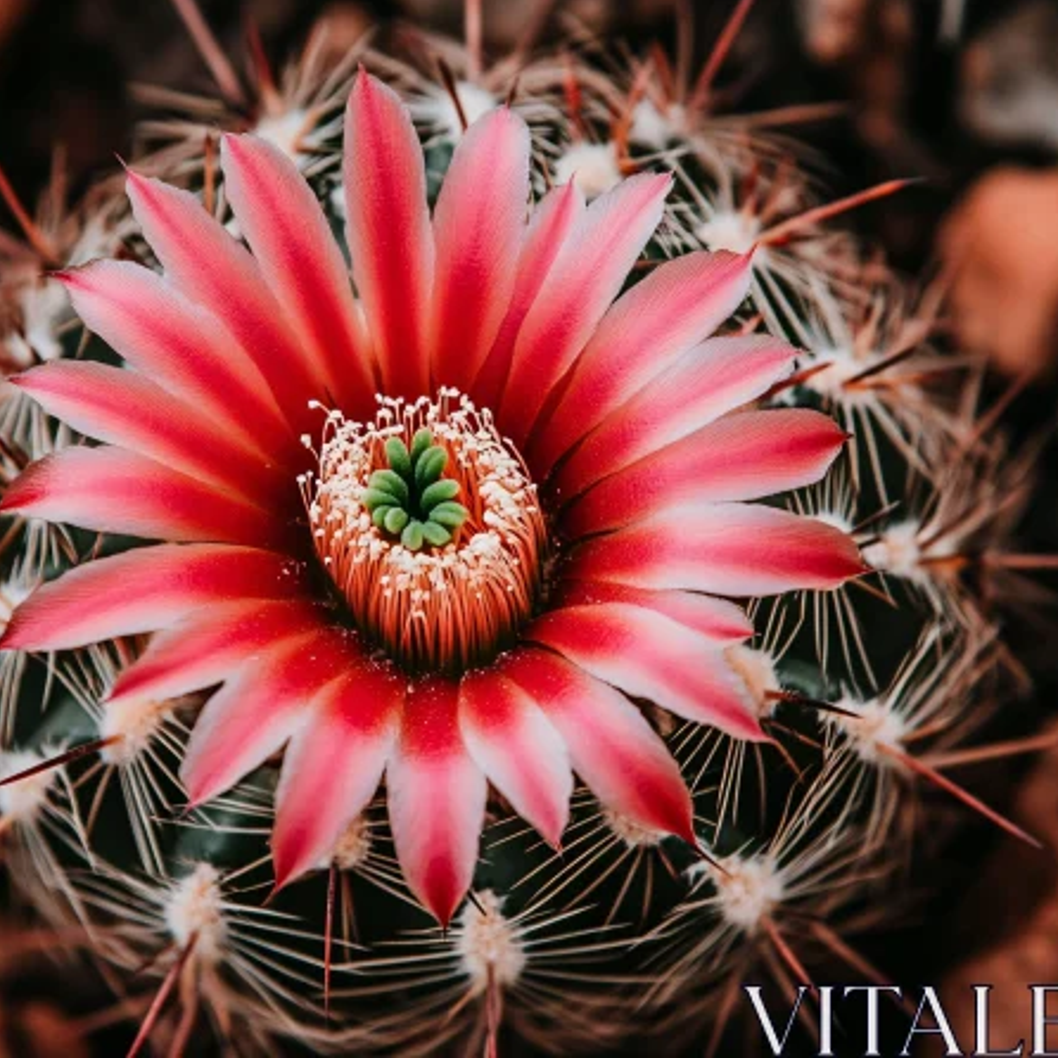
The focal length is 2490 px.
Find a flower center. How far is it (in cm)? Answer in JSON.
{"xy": [428, 530], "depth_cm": 19.2}
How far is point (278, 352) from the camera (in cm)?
20.2
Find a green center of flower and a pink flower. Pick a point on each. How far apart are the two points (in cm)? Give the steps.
Green center of flower: pixel (416, 494), depth ≈ 19.3 cm
Pink flower: pixel (428, 489), depth ≈ 19.2 cm
Gap in the image plane ≈ 0.1 cm
Depth gap = 19.3 - 19.2 = 0.1 cm
Total distance = √(gap in the image plane² + depth gap²) = √(0.1² + 0.1²) = 0.1 cm
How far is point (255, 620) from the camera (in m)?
0.191
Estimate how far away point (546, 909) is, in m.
0.198
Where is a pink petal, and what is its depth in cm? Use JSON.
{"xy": [387, 231], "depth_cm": 19.9}
